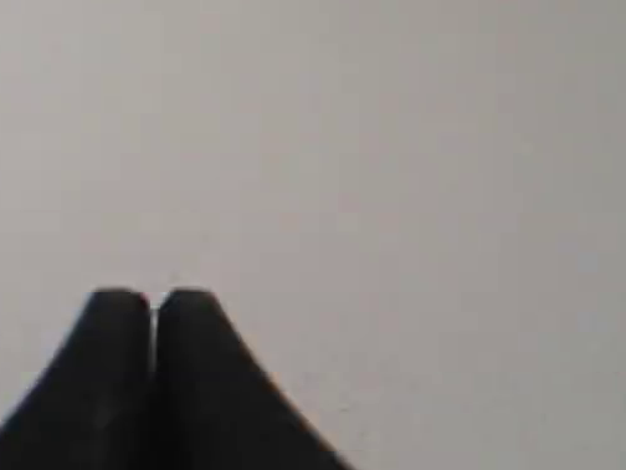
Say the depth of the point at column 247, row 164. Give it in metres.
0.444 meters.
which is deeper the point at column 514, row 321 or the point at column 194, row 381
The point at column 514, row 321.
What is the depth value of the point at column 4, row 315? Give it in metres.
0.391 meters.
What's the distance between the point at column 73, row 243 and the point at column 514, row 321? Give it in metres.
0.158 meters.
